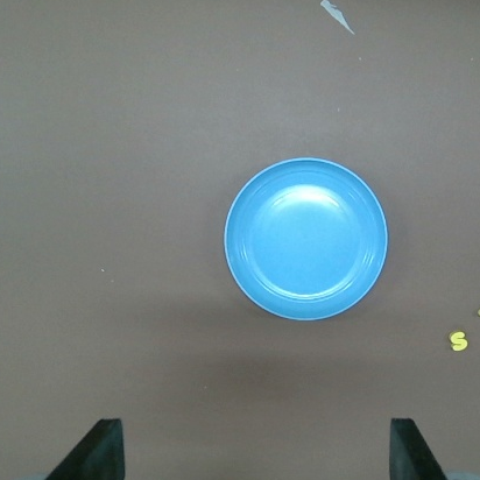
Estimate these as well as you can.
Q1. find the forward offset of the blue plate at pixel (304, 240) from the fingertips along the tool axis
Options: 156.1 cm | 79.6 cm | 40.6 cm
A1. 40.6 cm

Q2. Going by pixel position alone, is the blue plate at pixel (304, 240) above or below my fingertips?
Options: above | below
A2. above

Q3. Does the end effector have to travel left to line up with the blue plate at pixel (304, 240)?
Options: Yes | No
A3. No

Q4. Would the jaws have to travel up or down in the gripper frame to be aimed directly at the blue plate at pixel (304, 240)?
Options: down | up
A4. up

